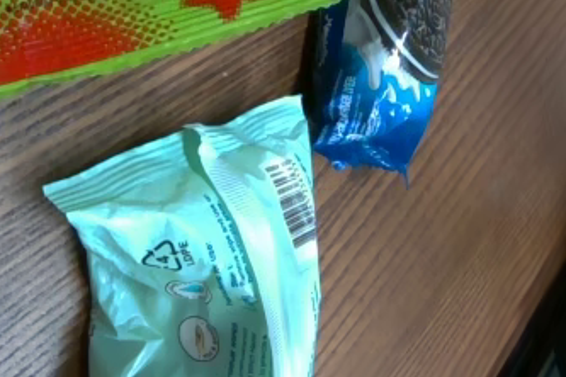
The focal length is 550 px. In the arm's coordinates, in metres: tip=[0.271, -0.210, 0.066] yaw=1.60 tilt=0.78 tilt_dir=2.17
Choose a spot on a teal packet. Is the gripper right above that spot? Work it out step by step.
Teal packet: pixel (192, 211)
Going straight down, the gripper lands at: (152, 252)
Error right in the picture ≈ 0.009 m
Error up in the picture ≈ 0.009 m
Picture right, in the arm's axes = (cos(yaw), sin(yaw)) = (cos(1.60), sin(1.60)) = (-0.029, 1.000)
Picture up, in the arm's axes = (-sin(yaw), cos(yaw)) = (-1.000, -0.029)
Move = error right × picture right + error up × picture up = 0.009 × (-0.029, 1.000) + 0.009 × (-1.000, -0.029) = (-0.009, 0.009) m
Goal = tip + move = (0.271, -0.210) + (-0.009, 0.009) = (0.262, -0.201) m
Length of the move = √((-0.009)² + 0.009²) = 0.013 m
Lined up (within 0.02 m)? 0.013 < 0.02, so yes
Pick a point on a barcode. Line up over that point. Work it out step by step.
Barcode: pixel (288, 175)
Going straight down, the gripper lands at: (152, 252)
Error right in the picture ≈ 0.045 m
Error up in the picture ≈ 0.013 m
Picture right, in the arm's axes = (cos(yaw), sin(yaw)) = (cos(1.60), sin(1.60)) = (-0.029, 1.000)
Picture up, in the arm's axes = (-sin(yaw), cos(yaw)) = (-1.000, -0.029)
Move = error right × picture right + error up × picture up = 0.045 × (-0.029, 1.000) + 0.013 × (-1.000, -0.029) = (-0.014, 0.045) m
Goal = tip + move = (0.271, -0.210) + (-0.014, 0.045) = (0.257, -0.165) m
Length of the move = √((-0.014)² + 0.045²) = 0.047 m
Lined up to begin with (within 0.02 m)? 0.047 ≥ 0.02, so no
